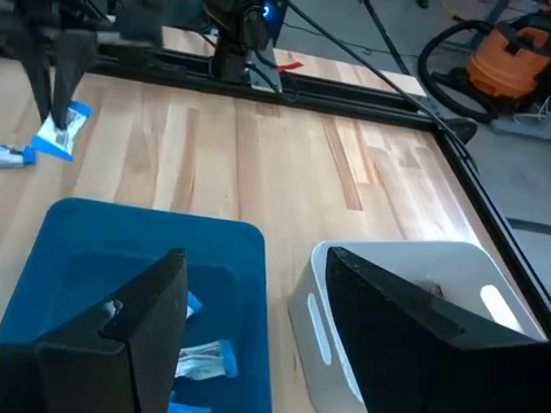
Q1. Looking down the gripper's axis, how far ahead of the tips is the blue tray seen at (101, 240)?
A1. Estimated 22.0 centimeters.

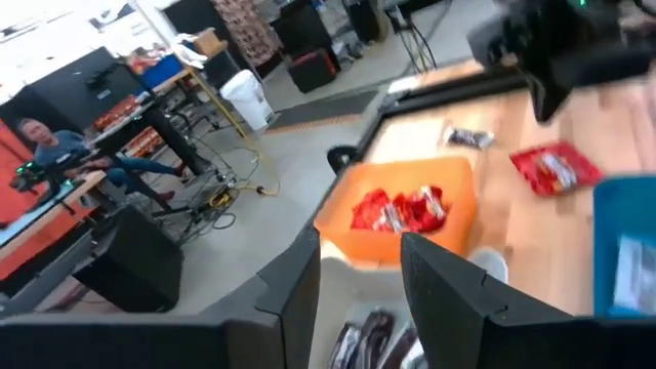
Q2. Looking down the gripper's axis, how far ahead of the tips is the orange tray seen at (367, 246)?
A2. Estimated 25.4 centimeters.

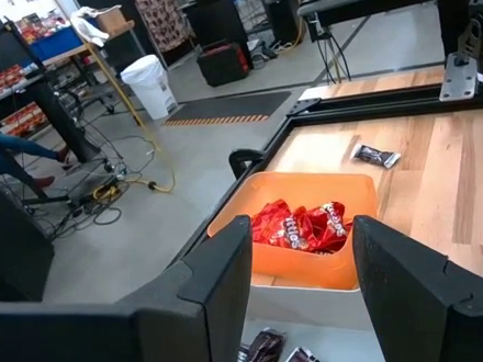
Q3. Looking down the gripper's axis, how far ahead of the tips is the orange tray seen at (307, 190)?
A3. Estimated 34.1 centimeters.

